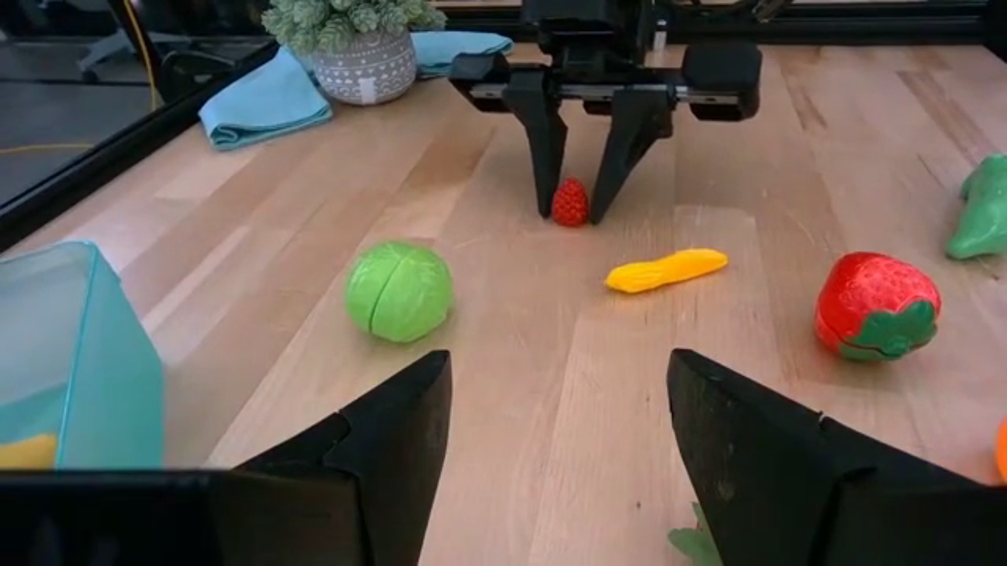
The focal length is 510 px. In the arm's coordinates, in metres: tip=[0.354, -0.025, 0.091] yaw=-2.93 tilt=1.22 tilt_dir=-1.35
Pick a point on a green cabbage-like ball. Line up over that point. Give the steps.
Green cabbage-like ball: at (400, 297)
Where the gripper would land: (549, 564)
Gap right in the image ≈ -0.062 m
Gap up in the image ≈ 0.102 m
Image right, in the arm's axes = (cos(yaw), sin(yaw)) = (cos(-2.93), sin(-2.93)) = (-0.978, -0.210)
Image up, in the arm's axes = (-sin(yaw), cos(yaw)) = (0.210, -0.978)
Move = gap right · image right + gap up · image up = -0.062 · (-0.978, -0.210) + 0.102 · (0.210, -0.978) = (0.082, -0.087) m
Target = tip + move = (0.354, -0.025) + (0.082, -0.087) = (0.436, -0.112) m
Length of the move = √(0.082² + (-0.087)²) = 0.120 m
Lined up already (within 0.02 m)? 0.120 ≥ 0.02, so no
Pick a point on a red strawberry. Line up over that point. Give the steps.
Red strawberry: at (878, 299)
Where the gripper would land: (549, 564)
Gap right in the image ≈ 0.135 m
Gap up in the image ≈ 0.079 m
Image right, in the arm's axes = (cos(yaw), sin(yaw)) = (cos(-2.93), sin(-2.93)) = (-0.978, -0.210)
Image up, in the arm's axes = (-sin(yaw), cos(yaw)) = (0.210, -0.978)
Move = gap right · image right + gap up · image up = 0.135 · (-0.978, -0.210) + 0.079 · (0.210, -0.978) = (-0.115, -0.106) m
Target = tip + move = (0.354, -0.025) + (-0.115, -0.106) = (0.239, -0.131) m
Length of the move = √((-0.115)² + (-0.106)²) = 0.156 m
Lined up already (within 0.02 m)? 0.156 ≥ 0.02, so no
